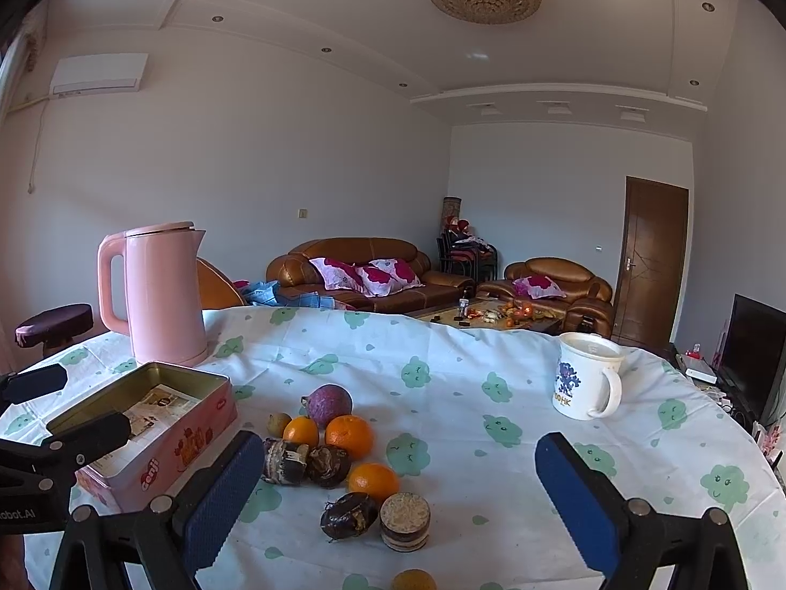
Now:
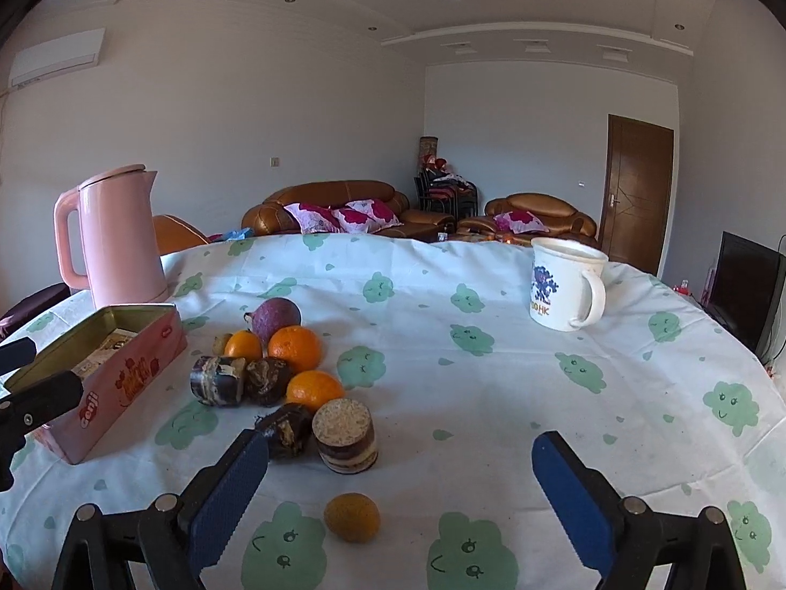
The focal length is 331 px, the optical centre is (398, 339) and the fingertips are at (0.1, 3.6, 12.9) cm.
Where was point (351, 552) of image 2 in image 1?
out of view
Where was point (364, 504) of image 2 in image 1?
[425, 579]
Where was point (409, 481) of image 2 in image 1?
[455, 558]
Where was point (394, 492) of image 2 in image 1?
[443, 567]
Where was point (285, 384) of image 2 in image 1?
[346, 471]
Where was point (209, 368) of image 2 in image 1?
[275, 452]
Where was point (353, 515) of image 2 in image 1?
[416, 587]
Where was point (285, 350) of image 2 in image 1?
[343, 439]
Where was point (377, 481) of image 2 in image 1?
[429, 558]
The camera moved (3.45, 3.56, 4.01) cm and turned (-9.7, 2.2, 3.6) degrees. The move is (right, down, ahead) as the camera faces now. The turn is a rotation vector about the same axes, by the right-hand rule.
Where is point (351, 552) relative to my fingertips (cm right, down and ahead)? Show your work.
Same point in image 1: out of view, so can't triangulate
Depth by eye: about 13.8 cm
Right of the camera: about -2.3 cm
Down from the camera: about 10.5 cm
From the fingertips = (right, down, depth) - fingertips = (-2.3, 10.5, 13.8) - (0.1, 3.6, 12.9) = (-2.4, 6.9, 0.9) cm
Is that point where the fingertips would close? no
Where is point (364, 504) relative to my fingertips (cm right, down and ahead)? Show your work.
Same point in image 1: (425, 579)
Lens distortion: too large to triangulate
Depth by eye: about 14.5 cm
Right of the camera: about -1.6 cm
Down from the camera: about 8.0 cm
From the fingertips = (right, down, depth) - fingertips = (-1.6, 8.0, 14.5) - (0.1, 3.6, 12.9) = (-1.7, 4.4, 1.6) cm
Is that point where the fingertips would close? no
